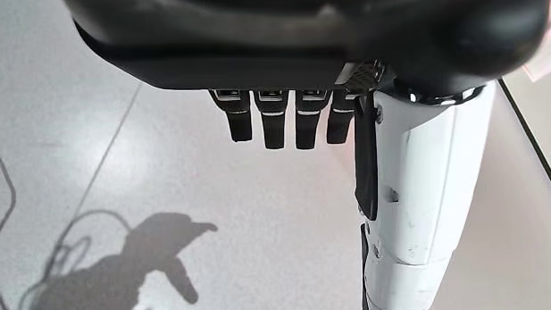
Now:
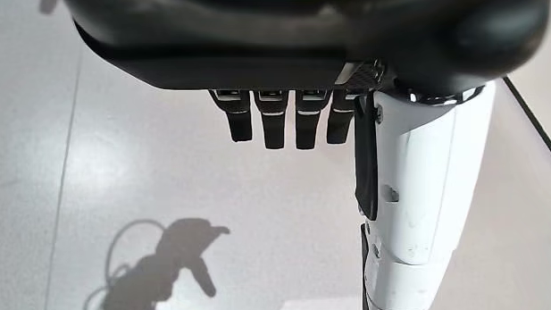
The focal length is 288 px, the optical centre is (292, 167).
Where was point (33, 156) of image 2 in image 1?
[83, 125]
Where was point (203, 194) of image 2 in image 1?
[239, 214]
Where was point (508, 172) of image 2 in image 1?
out of view
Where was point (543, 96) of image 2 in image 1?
out of view
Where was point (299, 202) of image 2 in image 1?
[335, 253]
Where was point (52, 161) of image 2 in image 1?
[100, 135]
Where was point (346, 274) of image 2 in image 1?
out of view
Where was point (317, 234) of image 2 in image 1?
[348, 296]
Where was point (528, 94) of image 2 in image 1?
out of view
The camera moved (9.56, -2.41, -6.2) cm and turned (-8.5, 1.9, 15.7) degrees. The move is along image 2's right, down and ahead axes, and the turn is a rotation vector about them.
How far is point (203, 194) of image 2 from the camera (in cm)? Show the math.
Match in image 1: (239, 214)
Lens distortion: small
Without the rotation = (239, 214) rotated by (8.5, -1.9, -15.7) degrees = (239, 185)
Disparity in x = 239 − 203 = 36 px
Pixels from centre = 239 − 292 = -53 px
Depth = (focal length × move right − pixels from centre × move ahead) / disparity = (288 × 9.56 − (-53) × (-6.2)) / 36 = (2753.28 − 328.6) / 36 = 2424.68 / 36 = 67.4 cm
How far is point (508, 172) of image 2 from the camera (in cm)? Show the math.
Match in image 1: out of view, so can't triangulate
Depth by eye ≈ 116.3 cm
